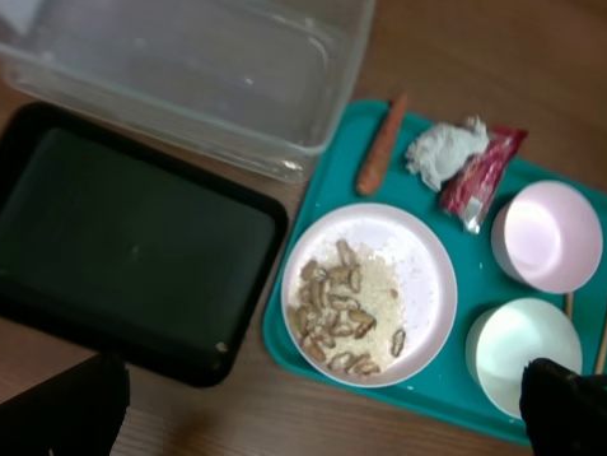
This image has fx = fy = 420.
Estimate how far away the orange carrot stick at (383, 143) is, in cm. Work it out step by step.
True size ≈ 12.1 cm
Edge pixels: (364, 194), (404, 93)
Size in the image = √((404 - 364)² + (194 - 93)²) = 109 px
Depth = focal length · true size / size in the image = 420 · 12.1 / 109 = 46.6 cm
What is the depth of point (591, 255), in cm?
45.2
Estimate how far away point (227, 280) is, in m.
0.418
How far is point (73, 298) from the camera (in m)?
0.391
